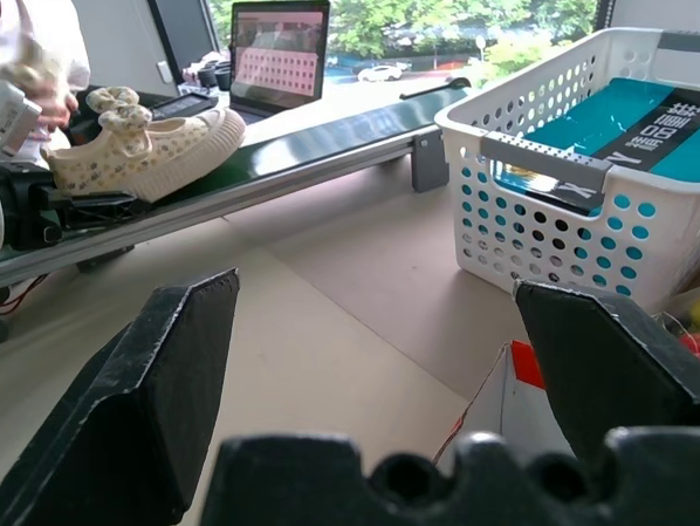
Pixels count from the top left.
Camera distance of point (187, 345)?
0.071 m.
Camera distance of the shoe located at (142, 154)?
0.344 m.
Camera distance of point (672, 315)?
0.279 m.
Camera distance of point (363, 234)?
0.465 m.
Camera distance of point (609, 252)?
0.270 m.
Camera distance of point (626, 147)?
0.356 m.
